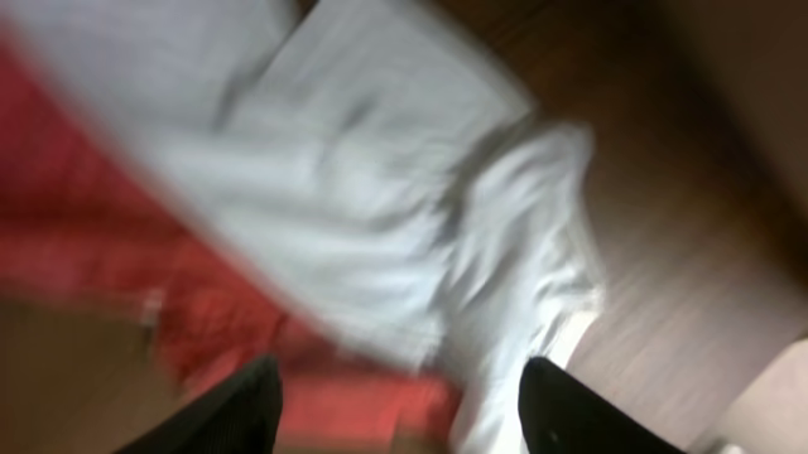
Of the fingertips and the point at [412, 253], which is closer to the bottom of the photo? the fingertips
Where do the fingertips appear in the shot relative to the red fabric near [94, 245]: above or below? below
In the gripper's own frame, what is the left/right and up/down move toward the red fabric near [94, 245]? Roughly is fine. left 21 centimeters, down 6 centimeters
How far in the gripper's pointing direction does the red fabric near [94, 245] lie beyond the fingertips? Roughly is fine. 18 centimeters
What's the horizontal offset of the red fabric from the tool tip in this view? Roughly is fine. left 21 centimeters
